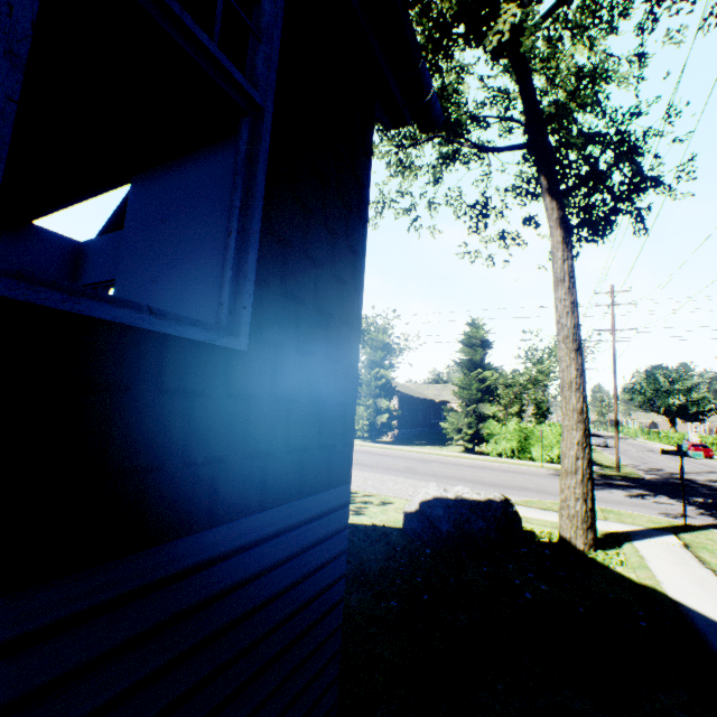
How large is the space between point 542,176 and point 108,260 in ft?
35.0

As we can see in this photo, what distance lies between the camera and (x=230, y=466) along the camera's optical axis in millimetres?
1672

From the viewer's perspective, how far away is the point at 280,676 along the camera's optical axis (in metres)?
1.98

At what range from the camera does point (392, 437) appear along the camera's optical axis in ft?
122

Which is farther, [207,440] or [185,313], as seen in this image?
[185,313]

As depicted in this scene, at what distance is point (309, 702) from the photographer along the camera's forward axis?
7.29 feet

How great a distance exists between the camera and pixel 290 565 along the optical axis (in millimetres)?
2062

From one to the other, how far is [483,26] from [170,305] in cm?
1376

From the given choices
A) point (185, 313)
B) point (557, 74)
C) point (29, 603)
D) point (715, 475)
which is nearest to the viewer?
point (29, 603)

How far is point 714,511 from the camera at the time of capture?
1354 cm

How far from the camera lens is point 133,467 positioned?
1.28m

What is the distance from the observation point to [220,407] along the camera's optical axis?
1622 mm

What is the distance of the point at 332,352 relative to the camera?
2473 millimetres

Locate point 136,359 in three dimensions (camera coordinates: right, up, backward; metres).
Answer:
(-0.80, 0.00, -1.29)

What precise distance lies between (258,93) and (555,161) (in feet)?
44.2

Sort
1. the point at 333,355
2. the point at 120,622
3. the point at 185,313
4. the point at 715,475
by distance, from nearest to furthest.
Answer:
the point at 120,622
the point at 333,355
the point at 185,313
the point at 715,475

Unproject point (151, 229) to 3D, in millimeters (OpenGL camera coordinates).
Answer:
(-2356, 1475, -4086)

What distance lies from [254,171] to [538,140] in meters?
10.7

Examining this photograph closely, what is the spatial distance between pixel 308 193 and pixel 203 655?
244 cm

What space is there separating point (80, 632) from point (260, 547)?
81 cm

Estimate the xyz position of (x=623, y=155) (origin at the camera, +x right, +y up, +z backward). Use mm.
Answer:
(7368, 5654, -9969)

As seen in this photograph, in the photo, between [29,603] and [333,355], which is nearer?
[29,603]

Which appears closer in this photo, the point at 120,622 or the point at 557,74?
the point at 120,622
